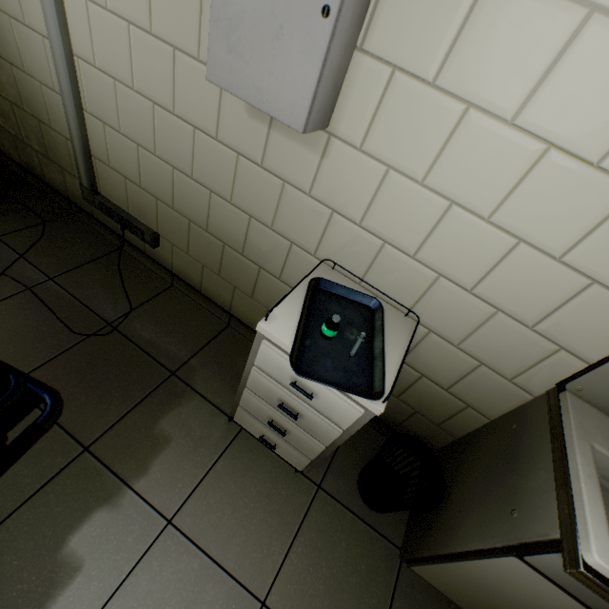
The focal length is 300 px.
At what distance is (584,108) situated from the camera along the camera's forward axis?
778 mm

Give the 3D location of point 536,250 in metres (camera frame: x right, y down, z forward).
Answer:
(0.75, -0.18, 0.99)

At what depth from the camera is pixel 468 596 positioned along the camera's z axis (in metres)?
1.24

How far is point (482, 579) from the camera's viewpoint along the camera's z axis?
3.66ft

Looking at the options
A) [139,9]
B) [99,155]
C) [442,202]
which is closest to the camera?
[442,202]

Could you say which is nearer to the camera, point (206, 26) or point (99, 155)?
point (206, 26)

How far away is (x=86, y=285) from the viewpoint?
193 centimetres

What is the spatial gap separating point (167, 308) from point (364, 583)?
5.95 feet

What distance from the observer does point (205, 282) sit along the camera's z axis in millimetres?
1973

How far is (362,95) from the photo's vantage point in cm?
100

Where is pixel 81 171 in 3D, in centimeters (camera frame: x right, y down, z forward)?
(-140, -83, 192)

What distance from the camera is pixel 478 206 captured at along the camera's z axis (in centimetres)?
100

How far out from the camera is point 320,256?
4.66 feet

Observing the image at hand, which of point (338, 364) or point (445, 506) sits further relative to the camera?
point (445, 506)

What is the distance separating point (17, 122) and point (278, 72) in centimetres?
225

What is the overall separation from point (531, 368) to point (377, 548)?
111 cm

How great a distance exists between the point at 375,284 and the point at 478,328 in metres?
0.45

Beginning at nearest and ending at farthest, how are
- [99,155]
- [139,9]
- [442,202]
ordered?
[442,202] < [139,9] < [99,155]

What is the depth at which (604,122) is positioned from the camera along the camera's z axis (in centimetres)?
77

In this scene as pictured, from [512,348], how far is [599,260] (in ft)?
1.39

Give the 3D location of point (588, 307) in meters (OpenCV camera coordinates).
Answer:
(0.94, 0.01, 1.00)

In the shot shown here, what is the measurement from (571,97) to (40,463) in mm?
2234

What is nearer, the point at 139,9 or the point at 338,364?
the point at 338,364
